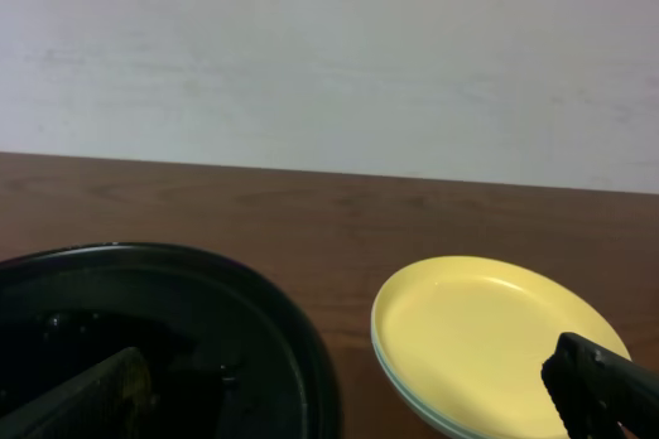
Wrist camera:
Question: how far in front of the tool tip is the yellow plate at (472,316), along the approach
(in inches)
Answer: 8.5 inches.

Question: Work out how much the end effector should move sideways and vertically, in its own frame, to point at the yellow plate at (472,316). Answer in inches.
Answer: Right: 4.5 inches, down: 5.7 inches.

